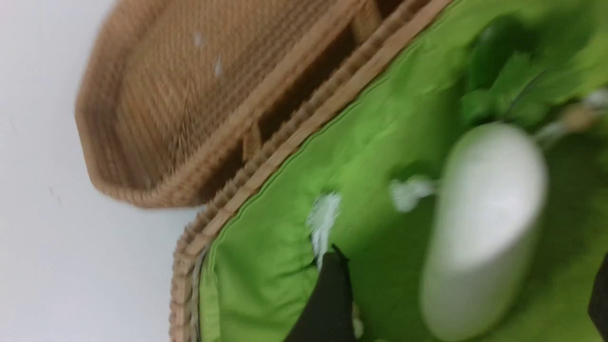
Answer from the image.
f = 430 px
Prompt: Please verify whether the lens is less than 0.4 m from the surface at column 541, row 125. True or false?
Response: True.

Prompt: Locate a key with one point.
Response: I can't see the key here.

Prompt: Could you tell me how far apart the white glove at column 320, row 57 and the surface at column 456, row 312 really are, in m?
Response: I can't find the white glove in this picture.

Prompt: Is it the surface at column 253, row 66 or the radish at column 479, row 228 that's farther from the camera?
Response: The surface at column 253, row 66, I'd say.

